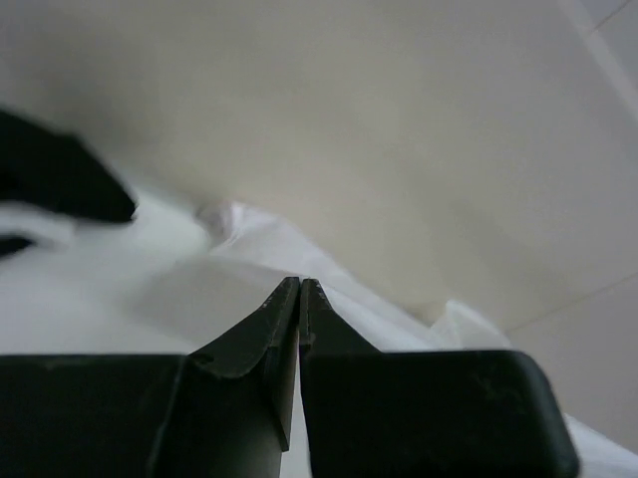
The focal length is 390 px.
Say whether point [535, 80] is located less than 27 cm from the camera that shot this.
No

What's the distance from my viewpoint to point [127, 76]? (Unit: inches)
Approximately 20.0 in

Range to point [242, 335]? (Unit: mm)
Approximately 89 mm

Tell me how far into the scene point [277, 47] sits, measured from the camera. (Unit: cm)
Approximately 47.7 cm

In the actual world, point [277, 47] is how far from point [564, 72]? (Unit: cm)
Approximately 36.7 cm

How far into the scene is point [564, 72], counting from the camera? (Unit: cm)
Approximately 49.2 cm

